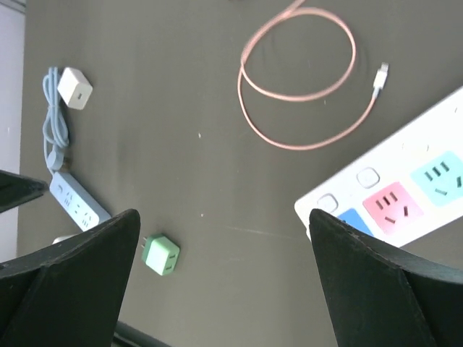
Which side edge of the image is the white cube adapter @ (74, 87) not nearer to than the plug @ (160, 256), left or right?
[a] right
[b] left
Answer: [a] right
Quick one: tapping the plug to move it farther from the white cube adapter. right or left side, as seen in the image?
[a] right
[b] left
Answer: [b] left
